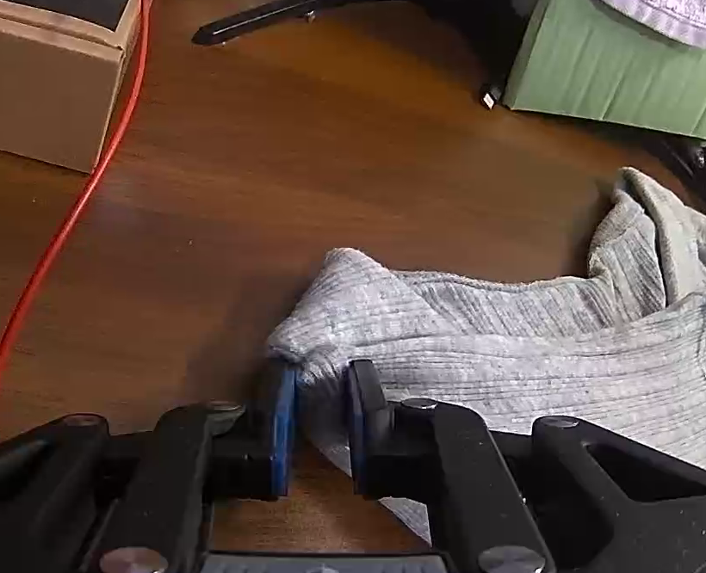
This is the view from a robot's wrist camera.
Question: What's the distance between the surface at 31,126 and the surface at 207,112?
Answer: ~0.079 m

Question: How far away from the viewer does the surface at 688,551 sit?
Answer: ~0.062 m

Question: What's the distance to the surface at 96,202 from the camera position?
Answer: ~0.184 m

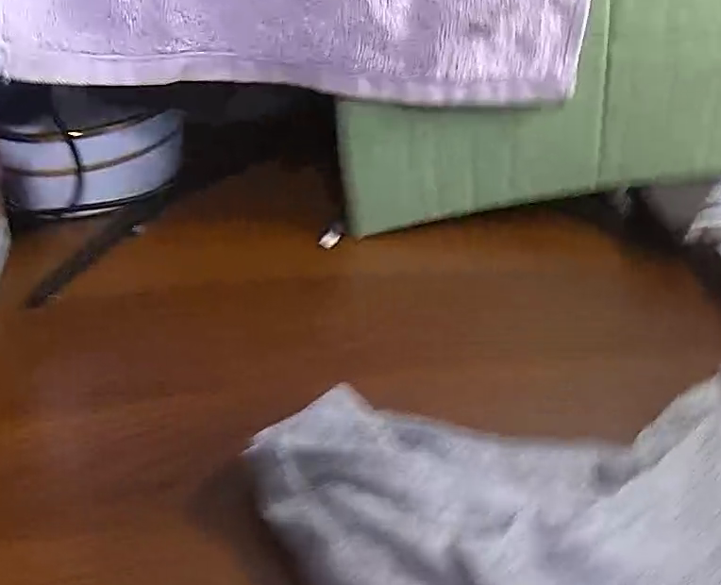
Question: What's the distance between the surface at 346,10 and the surface at 696,197?
Answer: ~0.258 m

Question: How far away from the viewer does the surface at 675,126 sit?
Answer: ~0.415 m

Question: What's the distance to the surface at 443,380 from the camera position?
Answer: ~0.317 m

